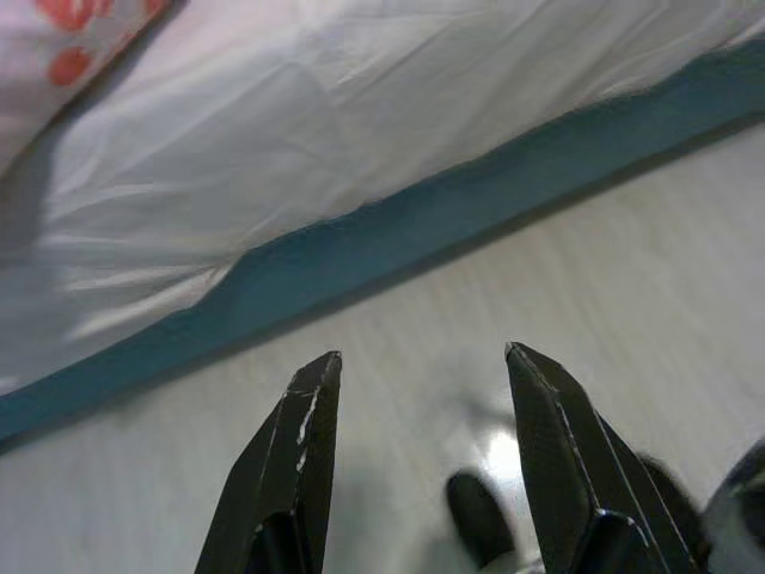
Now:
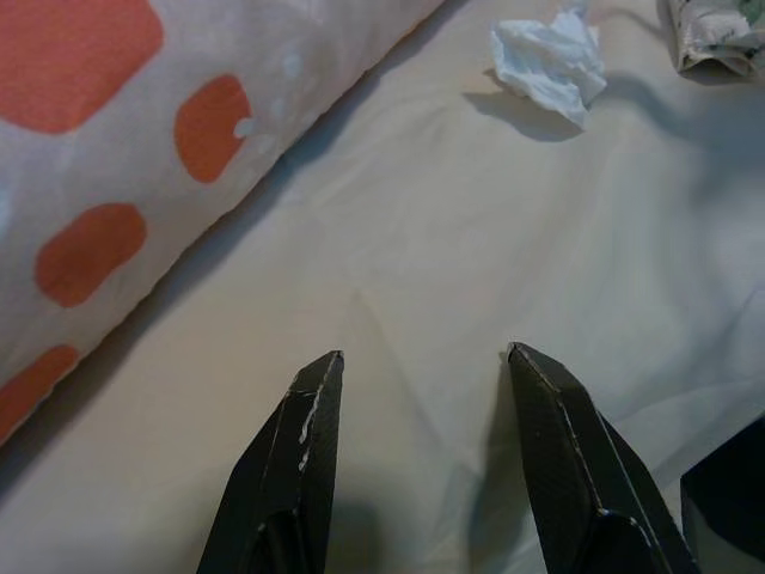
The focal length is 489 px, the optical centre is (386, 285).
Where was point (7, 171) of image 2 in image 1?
out of view
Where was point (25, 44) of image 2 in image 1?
out of view
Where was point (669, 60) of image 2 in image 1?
out of view
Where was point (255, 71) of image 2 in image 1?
out of view
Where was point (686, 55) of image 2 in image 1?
out of view
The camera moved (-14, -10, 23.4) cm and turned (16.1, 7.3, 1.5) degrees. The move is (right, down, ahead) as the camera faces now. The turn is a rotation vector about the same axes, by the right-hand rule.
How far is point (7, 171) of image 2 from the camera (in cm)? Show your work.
Match in image 1: out of view, so can't triangulate
Depth by eye ≈ 7.7 cm
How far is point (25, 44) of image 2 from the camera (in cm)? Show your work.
Match in image 1: out of view, so can't triangulate
Depth by eye ≈ 7.8 cm
